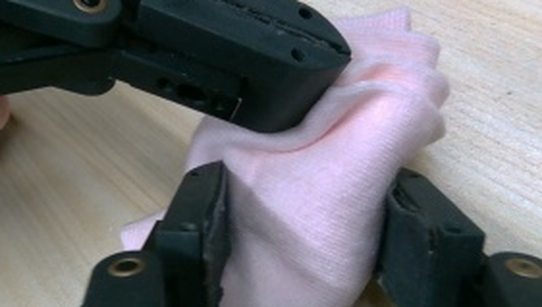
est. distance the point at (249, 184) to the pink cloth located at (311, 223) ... 15 millimetres.
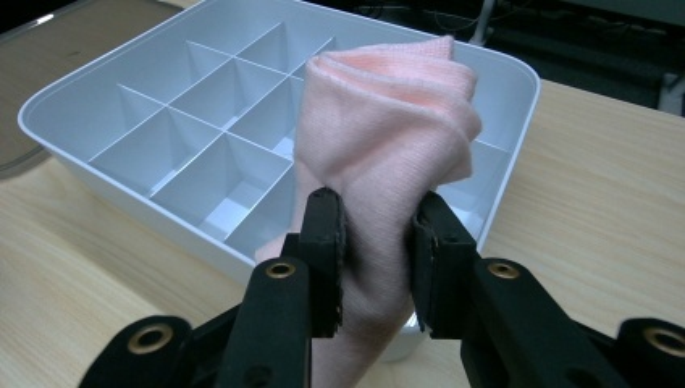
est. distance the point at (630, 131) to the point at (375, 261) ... 372 millimetres.
